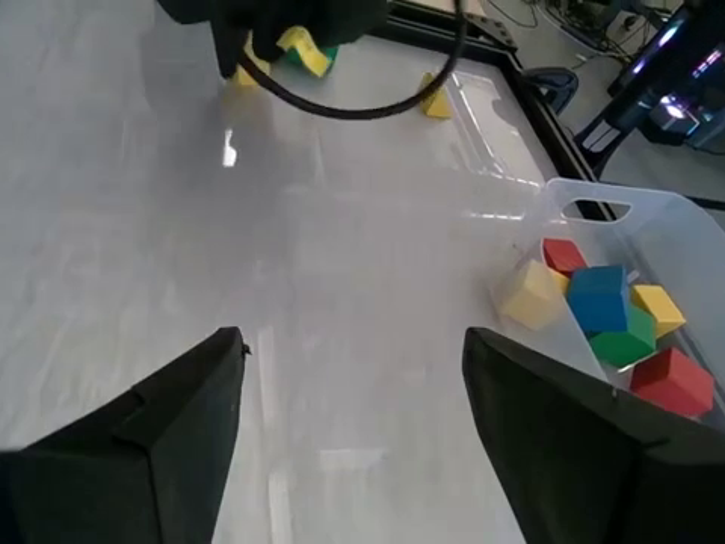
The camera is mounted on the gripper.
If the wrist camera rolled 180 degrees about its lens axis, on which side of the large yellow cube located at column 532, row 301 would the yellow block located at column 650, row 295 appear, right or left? left
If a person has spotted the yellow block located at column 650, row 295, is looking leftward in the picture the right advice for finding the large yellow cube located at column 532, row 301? yes
